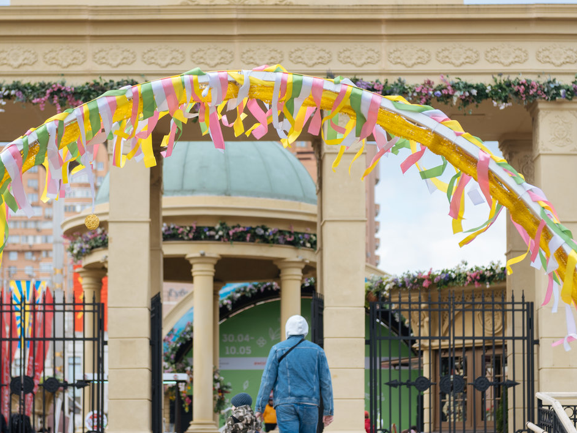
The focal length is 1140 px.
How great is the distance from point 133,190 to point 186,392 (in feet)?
43.6

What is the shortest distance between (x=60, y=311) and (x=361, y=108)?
6.56 metres

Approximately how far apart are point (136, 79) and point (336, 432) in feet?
17.5

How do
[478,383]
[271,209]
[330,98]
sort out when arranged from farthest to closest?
[271,209] > [478,383] > [330,98]

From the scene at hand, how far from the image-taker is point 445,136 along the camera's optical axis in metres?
8.91

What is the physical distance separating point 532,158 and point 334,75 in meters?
4.13

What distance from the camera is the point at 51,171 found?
9.05 m

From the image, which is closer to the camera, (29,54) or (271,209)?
(29,54)

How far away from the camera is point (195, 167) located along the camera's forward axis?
25.3 m

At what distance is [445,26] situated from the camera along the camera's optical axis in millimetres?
15410

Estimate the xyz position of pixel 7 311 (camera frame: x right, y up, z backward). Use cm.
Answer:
(-357, -120, -1439)

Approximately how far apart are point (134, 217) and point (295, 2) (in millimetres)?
3740

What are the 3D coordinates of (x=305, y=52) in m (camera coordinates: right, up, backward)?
(0.23, 2.20, -15.35)

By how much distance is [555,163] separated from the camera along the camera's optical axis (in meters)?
15.3

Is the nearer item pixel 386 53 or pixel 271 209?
pixel 386 53

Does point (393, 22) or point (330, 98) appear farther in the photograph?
point (393, 22)

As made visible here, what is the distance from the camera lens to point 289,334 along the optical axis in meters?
11.9

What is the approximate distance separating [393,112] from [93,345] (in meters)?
7.25

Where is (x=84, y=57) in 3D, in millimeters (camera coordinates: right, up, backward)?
(-2749, 2146, -15273)

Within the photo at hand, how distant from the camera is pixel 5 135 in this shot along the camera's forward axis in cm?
1772

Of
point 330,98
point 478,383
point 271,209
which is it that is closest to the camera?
point 330,98

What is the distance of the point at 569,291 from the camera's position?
866cm

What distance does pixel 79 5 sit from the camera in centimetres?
1545
